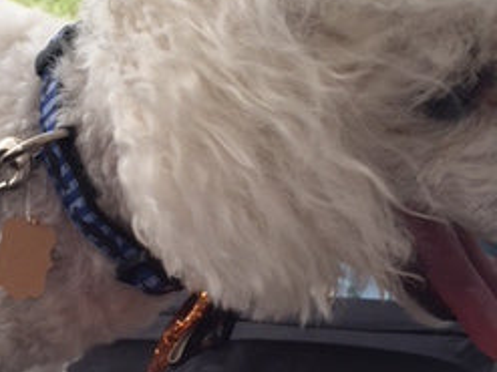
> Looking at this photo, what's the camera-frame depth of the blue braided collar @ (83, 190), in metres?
0.550
